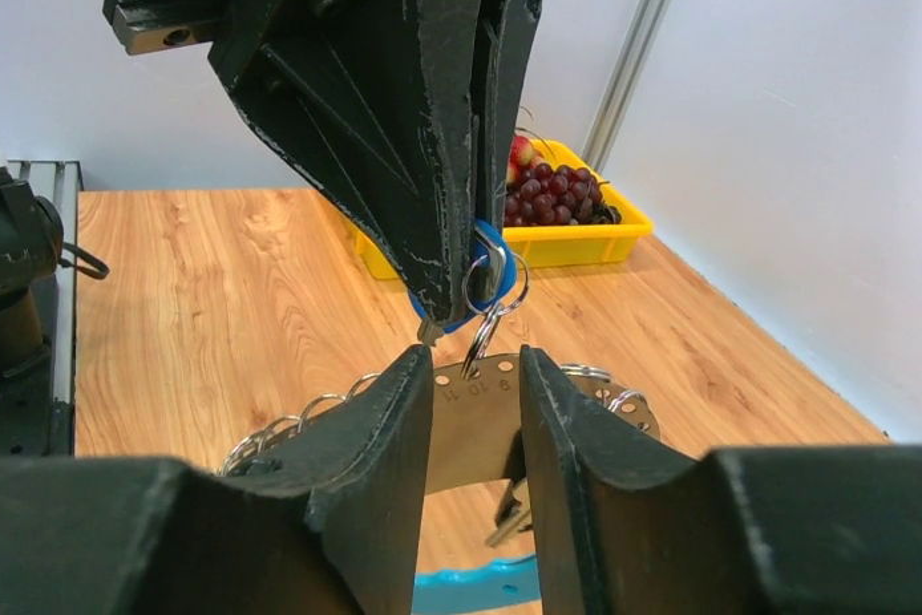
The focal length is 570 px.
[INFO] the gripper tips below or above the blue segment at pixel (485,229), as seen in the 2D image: below
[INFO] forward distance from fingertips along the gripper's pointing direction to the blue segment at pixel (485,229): 1.8 cm
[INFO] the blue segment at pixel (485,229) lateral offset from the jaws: 0.7 cm to the right
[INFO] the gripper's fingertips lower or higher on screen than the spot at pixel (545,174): lower
